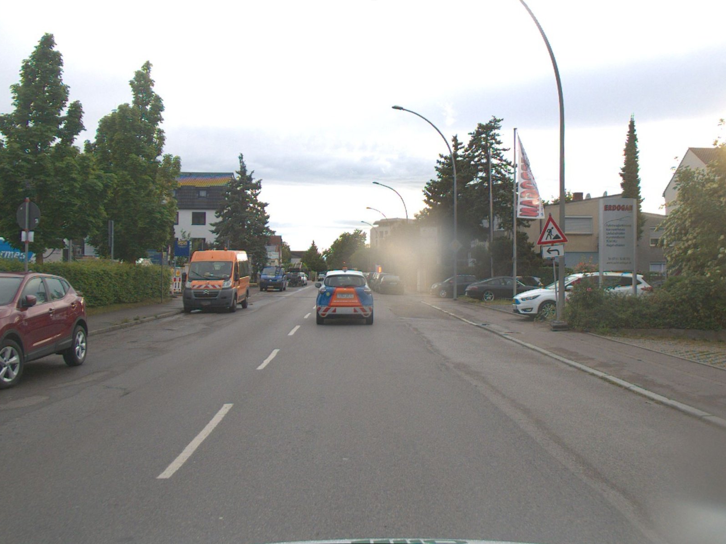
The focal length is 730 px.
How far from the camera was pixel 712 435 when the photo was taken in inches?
280

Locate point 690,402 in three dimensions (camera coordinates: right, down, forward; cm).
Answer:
(392, 149, 873)

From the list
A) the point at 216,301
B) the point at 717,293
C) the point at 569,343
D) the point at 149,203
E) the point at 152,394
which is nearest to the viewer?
the point at 152,394

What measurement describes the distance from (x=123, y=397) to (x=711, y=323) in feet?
49.6

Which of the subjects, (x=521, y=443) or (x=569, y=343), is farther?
(x=569, y=343)

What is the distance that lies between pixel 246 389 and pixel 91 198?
1655 centimetres

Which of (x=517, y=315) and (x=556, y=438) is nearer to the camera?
(x=556, y=438)

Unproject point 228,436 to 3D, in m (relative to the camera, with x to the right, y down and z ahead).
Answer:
(-1.25, 1.46, 6.84)

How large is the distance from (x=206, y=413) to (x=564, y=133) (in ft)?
50.1

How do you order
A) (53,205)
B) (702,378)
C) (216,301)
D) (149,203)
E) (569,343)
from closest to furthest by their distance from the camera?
1. (702,378)
2. (569,343)
3. (53,205)
4. (216,301)
5. (149,203)

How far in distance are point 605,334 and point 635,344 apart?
215 centimetres

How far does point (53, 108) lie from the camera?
23678mm

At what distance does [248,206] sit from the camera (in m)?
73.9

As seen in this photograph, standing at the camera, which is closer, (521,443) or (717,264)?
(521,443)

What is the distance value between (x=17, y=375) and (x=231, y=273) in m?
20.6

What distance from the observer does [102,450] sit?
651 cm

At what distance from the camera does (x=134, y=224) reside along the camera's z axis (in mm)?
32555

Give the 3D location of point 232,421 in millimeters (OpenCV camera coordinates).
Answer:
(-1353, 1469, 7589)

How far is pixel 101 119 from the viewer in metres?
33.5

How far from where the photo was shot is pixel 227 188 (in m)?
73.8

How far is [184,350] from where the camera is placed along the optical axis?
15.4 metres

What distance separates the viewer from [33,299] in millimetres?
11037

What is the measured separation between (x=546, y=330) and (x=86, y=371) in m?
11.8
